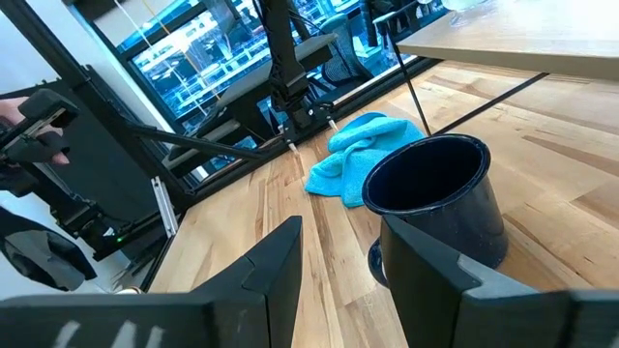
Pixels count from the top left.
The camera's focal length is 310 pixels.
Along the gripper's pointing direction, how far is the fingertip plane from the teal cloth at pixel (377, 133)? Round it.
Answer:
About 40 centimeters.
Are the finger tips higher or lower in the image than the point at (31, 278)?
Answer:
Higher.
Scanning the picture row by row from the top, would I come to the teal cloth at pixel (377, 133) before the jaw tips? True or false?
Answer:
True.
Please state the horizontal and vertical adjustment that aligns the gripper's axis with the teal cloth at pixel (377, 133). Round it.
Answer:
Right: 9 centimeters, then down: 6 centimeters.
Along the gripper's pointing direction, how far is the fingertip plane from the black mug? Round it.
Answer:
About 18 centimeters.
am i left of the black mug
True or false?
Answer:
True.
